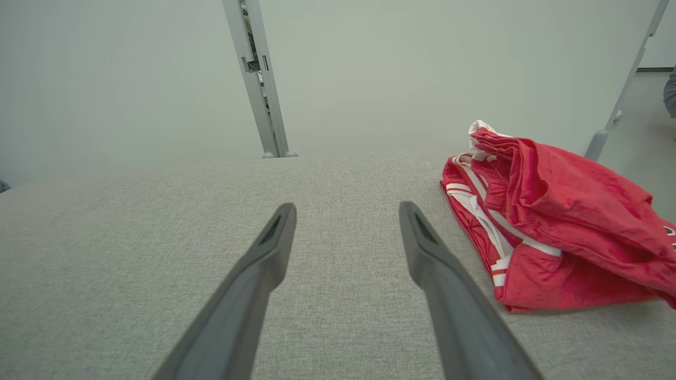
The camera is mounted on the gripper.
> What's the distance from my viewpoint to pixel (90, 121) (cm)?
75.5 centimetres
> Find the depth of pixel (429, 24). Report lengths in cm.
60.8 centimetres
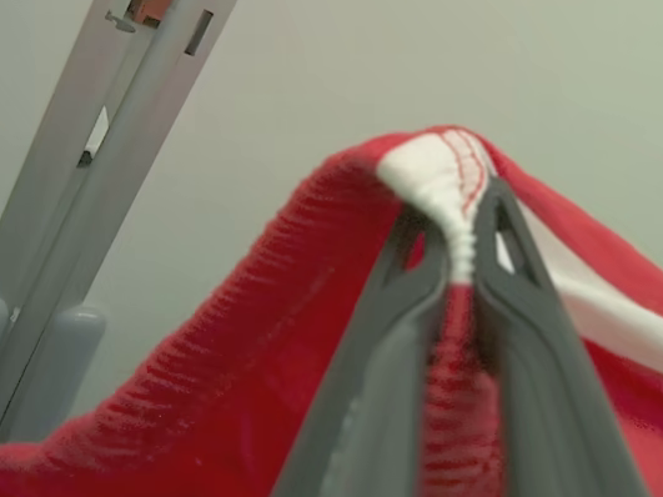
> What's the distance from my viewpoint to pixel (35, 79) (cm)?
42.8 centimetres
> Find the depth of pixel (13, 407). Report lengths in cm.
57.1 centimetres
